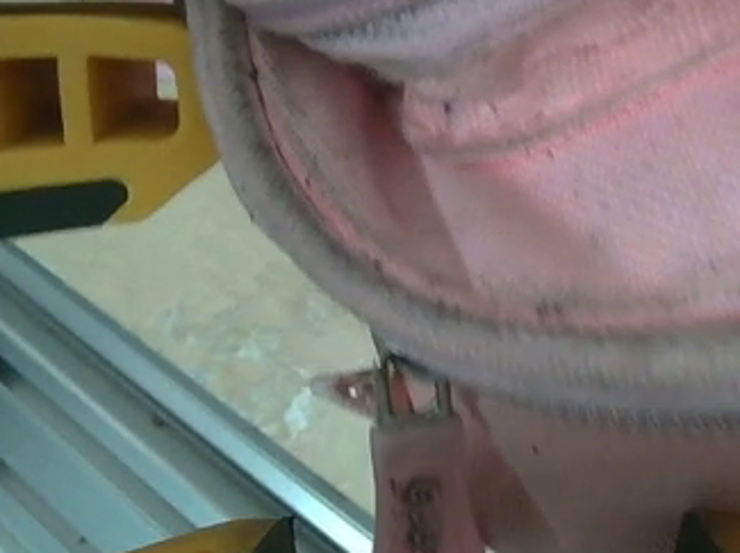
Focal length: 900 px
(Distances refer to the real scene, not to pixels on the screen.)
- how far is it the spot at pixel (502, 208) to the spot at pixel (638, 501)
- Straight line: 0.037 m.
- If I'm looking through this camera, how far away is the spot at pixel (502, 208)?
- Maybe 0.078 m.
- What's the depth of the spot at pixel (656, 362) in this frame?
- It's roughly 0.064 m from the lens.
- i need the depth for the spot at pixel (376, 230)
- Maybe 0.085 m.
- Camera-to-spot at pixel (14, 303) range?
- Roughly 0.322 m.
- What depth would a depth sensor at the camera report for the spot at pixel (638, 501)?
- Roughly 0.092 m.
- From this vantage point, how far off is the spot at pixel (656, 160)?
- Approximately 0.069 m.
